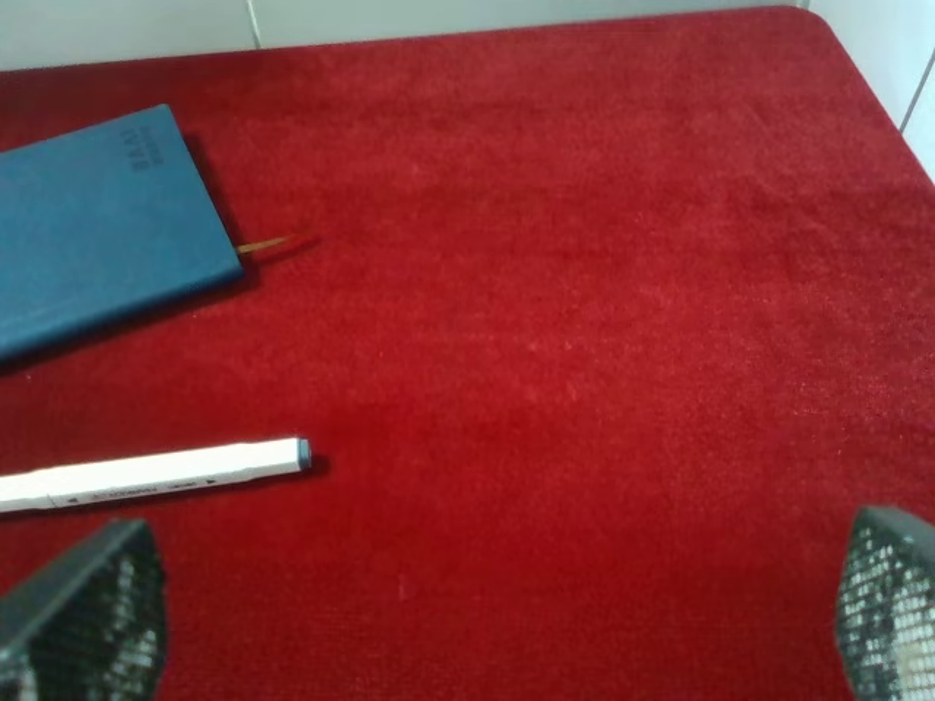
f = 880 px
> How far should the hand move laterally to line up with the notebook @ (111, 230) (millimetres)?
Left 204 millimetres.
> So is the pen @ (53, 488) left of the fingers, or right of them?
Left.
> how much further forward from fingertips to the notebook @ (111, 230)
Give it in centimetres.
39.6 centimetres.
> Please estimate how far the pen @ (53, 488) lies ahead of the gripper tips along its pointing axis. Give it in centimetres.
24.9 centimetres.
